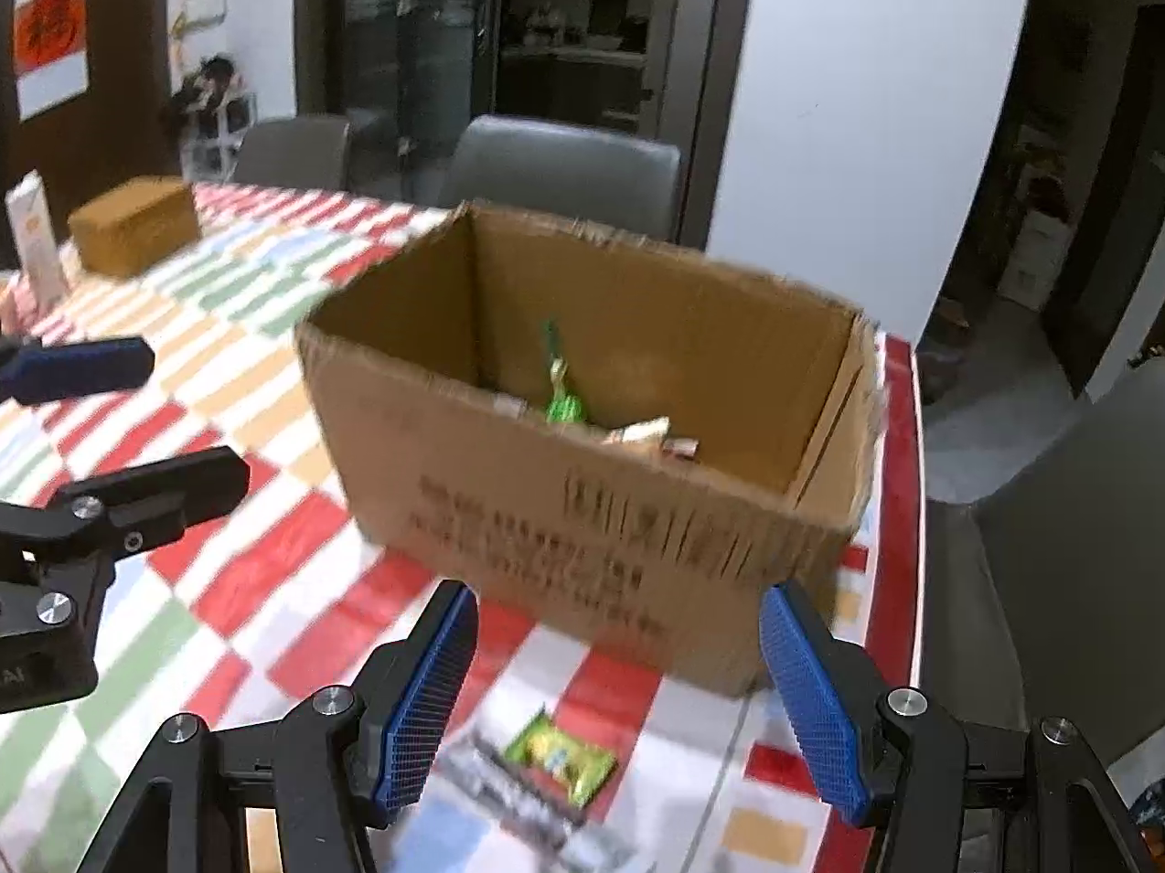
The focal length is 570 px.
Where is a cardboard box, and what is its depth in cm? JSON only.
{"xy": [603, 467], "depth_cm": 17.5}
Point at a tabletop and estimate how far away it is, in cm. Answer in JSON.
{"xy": [264, 595], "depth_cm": 26.7}
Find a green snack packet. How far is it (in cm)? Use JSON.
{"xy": [561, 760], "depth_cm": 21.7}
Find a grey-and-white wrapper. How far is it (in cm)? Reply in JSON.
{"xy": [548, 819], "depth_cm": 19.4}
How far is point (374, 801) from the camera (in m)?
0.06
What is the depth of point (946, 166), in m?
0.99
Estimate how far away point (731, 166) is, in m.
1.21
